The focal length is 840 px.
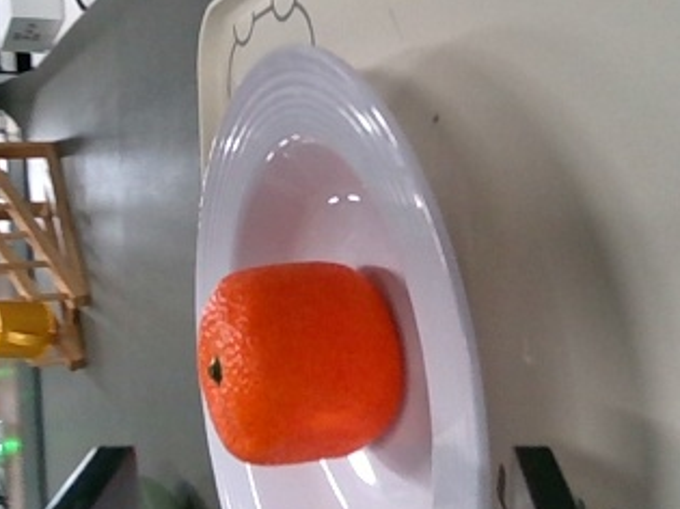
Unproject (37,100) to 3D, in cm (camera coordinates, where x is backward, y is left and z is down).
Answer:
(-124.8, 45.3, -23.2)

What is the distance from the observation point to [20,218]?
993 millimetres

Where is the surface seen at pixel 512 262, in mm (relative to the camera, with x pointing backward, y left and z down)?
(-223, -46, 2)

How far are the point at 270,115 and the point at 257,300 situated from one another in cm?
7.2

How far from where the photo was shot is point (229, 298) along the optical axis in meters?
0.26

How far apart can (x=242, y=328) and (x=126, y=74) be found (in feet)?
1.56

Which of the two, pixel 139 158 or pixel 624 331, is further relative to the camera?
pixel 139 158

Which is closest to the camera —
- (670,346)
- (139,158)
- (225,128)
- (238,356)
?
(670,346)

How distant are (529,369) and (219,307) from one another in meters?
0.10

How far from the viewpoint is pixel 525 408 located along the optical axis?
0.731 feet

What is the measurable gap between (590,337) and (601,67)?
0.06 meters

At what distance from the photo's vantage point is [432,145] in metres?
0.26

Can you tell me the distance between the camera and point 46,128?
116.0 cm

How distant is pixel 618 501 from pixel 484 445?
0.120ft

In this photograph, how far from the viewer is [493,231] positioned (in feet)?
0.76

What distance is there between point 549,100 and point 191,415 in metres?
0.40

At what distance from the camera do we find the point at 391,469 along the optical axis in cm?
28.5

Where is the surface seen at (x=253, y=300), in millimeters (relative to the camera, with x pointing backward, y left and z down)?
(-258, 26, 14)

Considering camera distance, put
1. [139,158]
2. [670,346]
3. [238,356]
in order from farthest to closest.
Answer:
[139,158] > [238,356] > [670,346]

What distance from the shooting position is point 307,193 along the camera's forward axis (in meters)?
0.32

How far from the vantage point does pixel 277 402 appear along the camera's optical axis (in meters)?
0.25

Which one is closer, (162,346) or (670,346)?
(670,346)
